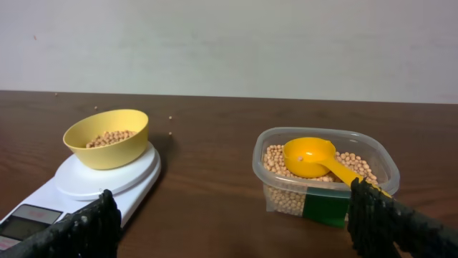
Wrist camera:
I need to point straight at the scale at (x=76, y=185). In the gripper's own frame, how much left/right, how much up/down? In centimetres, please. 19.9 cm left, then 12.4 cm down
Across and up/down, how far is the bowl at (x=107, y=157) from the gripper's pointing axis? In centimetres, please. 15.7 cm left, then 9.0 cm down
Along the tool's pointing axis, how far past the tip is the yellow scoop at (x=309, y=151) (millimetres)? approx. 200 mm
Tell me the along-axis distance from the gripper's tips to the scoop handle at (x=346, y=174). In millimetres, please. approx. 130 mm
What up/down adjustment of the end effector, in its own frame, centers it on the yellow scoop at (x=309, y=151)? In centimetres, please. 8.7 cm down
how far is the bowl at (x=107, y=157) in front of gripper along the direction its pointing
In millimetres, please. approx. 187 mm
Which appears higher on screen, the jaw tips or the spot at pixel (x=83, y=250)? the jaw tips
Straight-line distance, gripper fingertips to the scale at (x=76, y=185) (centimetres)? approx. 29.1 cm
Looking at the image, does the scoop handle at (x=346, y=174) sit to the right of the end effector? yes
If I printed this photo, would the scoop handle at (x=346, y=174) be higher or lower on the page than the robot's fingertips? higher
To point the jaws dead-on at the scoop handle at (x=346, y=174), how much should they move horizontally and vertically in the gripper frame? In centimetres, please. 12.5 cm right, then 7.5 cm down
